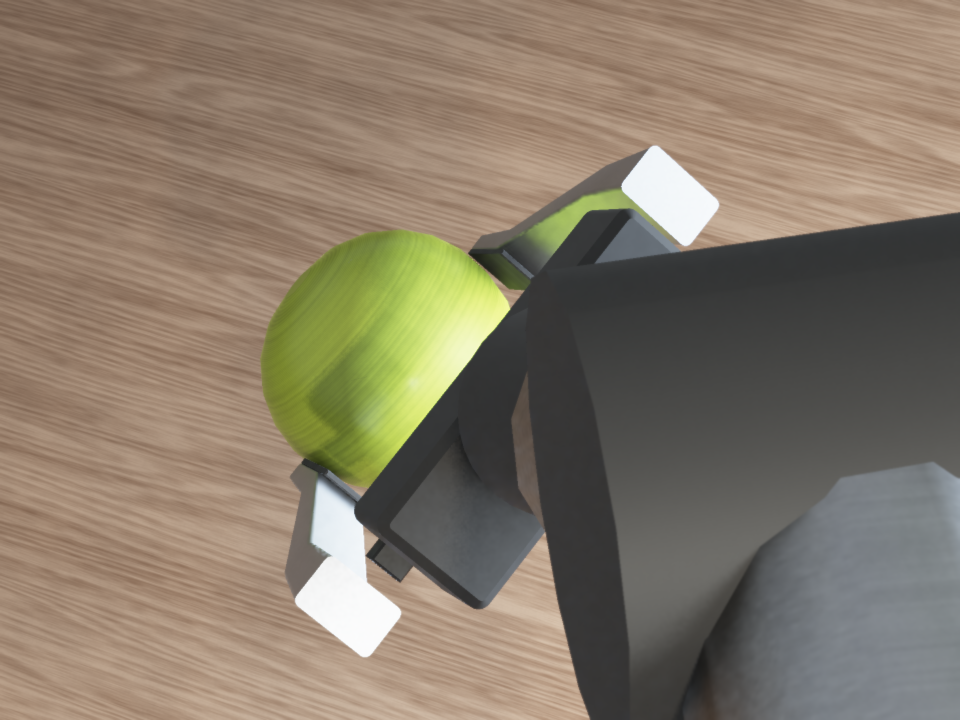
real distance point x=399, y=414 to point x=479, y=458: 109 mm
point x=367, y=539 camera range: 814 mm
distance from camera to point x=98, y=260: 913 mm
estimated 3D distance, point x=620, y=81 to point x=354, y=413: 508 mm
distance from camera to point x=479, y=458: 401 mm
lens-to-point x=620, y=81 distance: 985 mm
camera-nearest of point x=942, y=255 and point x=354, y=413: Point x=942, y=255
